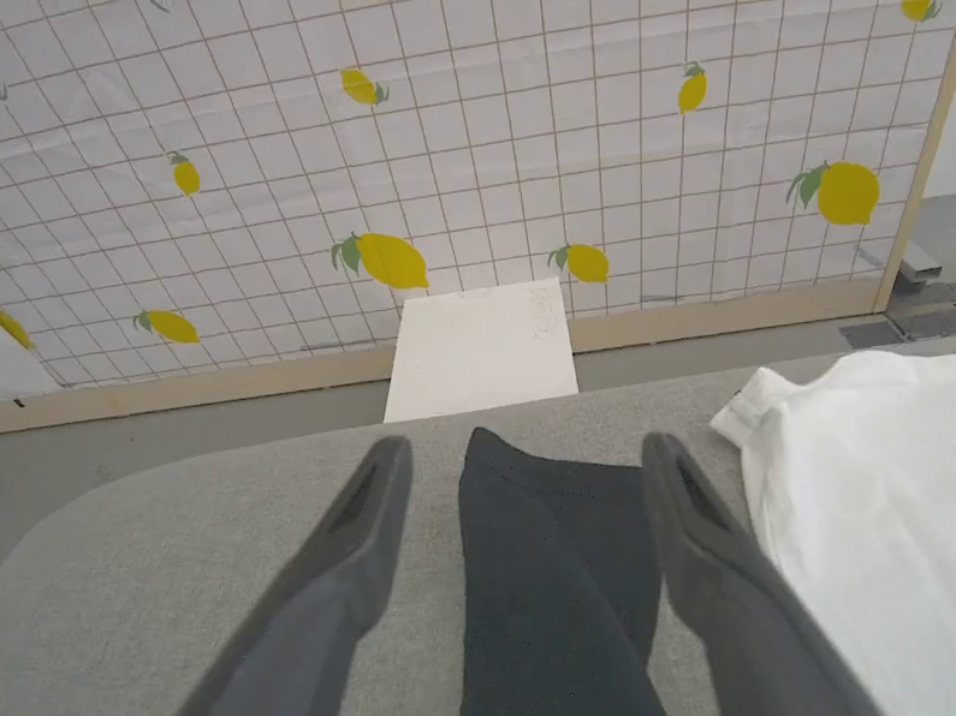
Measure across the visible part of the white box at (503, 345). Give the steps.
Physical size ≈ 22.5 cm
Opposite edges: (393, 362), (569, 336)
Apparent size = √((569 − 393)² + (362 − 336)²) = 178 px
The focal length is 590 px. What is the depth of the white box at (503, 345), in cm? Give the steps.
Depth = focal length × physical size ÷ apparent size = 590 × 22.5 ÷ 178 = 74.6 cm
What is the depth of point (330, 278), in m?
0.810
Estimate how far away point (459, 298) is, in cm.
82.6
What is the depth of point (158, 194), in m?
0.717
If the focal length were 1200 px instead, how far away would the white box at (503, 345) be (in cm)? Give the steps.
Depth = focal length × physical size ÷ apparent size = 1200 × 22.5 ÷ 178 = 151.7 cm
